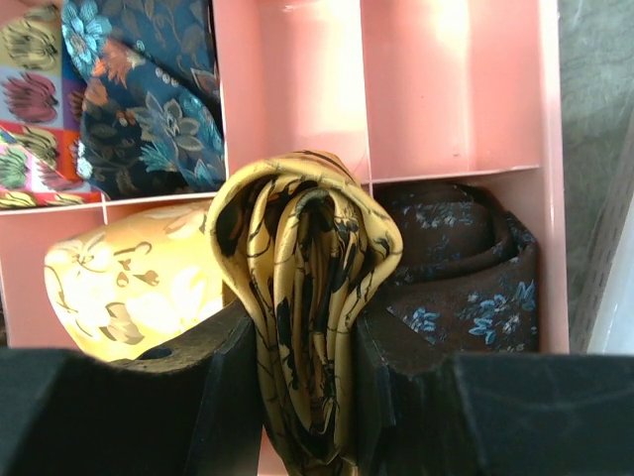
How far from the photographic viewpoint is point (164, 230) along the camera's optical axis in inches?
5.84

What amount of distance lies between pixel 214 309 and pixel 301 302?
0.181 feet

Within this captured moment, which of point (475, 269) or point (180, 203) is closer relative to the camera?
point (475, 269)

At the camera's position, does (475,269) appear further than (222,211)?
Yes

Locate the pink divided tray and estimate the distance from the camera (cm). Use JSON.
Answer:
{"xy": [451, 89], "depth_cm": 20.6}

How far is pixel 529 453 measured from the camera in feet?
0.094

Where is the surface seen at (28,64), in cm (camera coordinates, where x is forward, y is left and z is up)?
(15.2, 11.7, 6.7)

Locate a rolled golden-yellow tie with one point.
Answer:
[302,248]

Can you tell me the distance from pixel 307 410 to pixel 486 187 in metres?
0.123

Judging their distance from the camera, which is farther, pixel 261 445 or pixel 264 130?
pixel 264 130

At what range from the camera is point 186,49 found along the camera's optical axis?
151 millimetres

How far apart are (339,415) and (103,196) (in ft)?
0.456

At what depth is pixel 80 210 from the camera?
195 millimetres

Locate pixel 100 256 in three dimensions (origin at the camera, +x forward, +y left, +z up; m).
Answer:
(0.142, 0.082, -0.008)

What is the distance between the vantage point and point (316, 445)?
104 millimetres

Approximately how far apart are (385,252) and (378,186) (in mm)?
68

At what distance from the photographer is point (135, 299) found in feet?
0.466

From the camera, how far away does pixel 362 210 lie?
0.097m

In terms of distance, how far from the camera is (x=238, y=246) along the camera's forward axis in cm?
9.8
